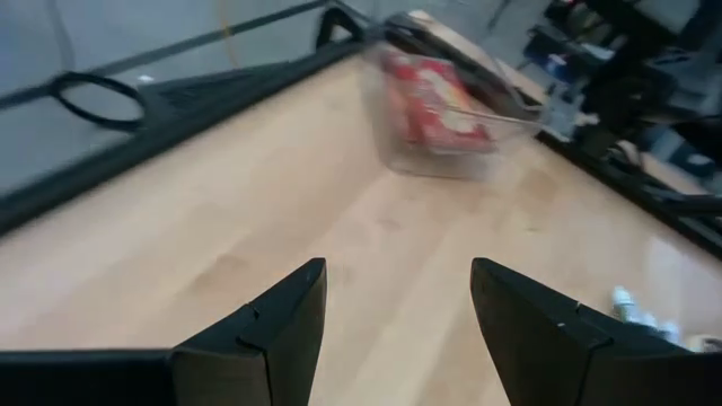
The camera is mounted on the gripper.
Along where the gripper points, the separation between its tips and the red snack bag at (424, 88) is 38.1 centimeters.
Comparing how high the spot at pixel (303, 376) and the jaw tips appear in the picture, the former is lower.
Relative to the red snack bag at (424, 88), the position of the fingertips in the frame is lower.
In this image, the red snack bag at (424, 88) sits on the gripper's right.
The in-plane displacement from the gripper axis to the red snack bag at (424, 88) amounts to 6.4 centimeters right and 3.9 centimeters up.
